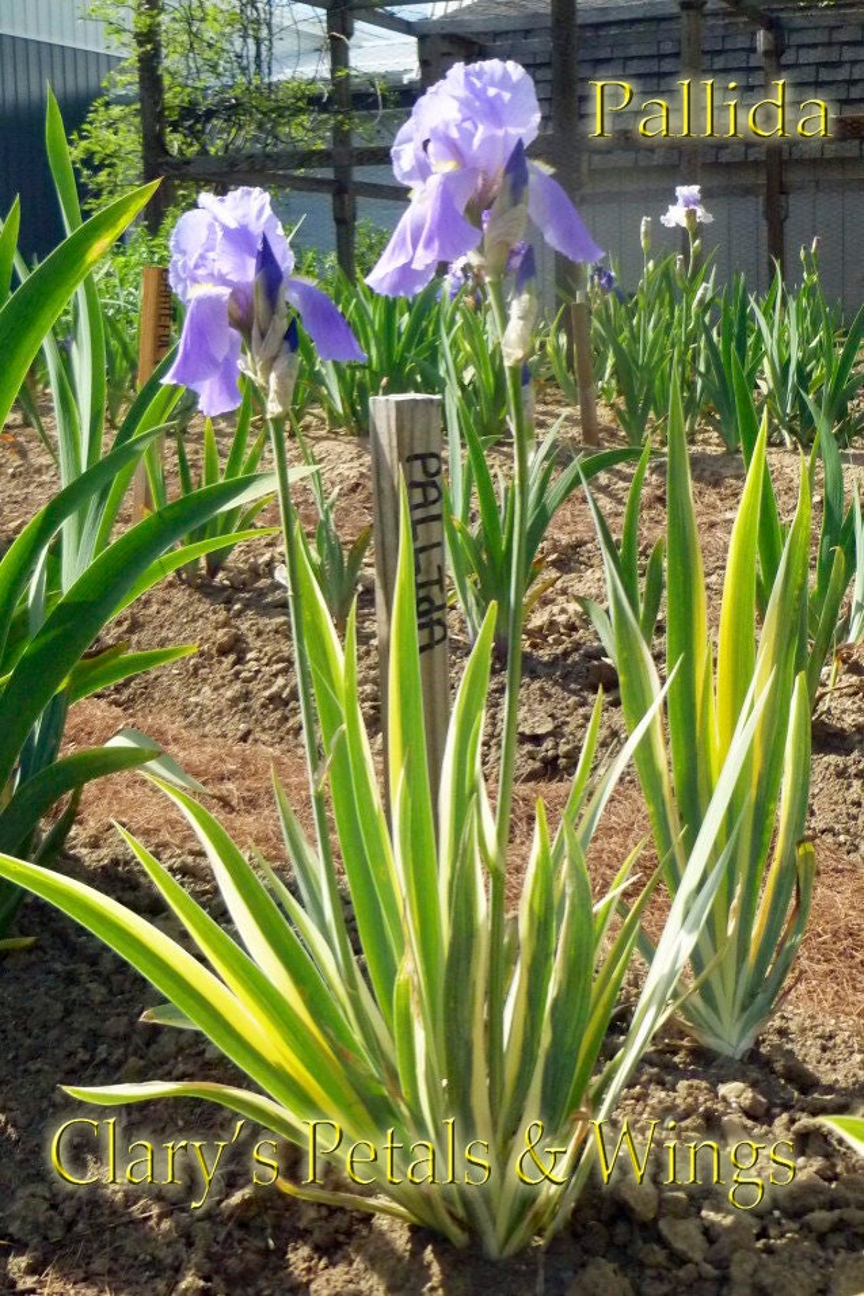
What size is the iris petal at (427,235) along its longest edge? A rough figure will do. 7 centimeters.
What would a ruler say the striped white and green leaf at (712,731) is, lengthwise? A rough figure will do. 41 centimeters.
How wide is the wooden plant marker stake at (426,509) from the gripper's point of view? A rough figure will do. 4 centimeters.
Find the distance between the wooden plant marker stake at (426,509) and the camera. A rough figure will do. 128 centimeters.
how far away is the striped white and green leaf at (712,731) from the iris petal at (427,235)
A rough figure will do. 43 centimeters.
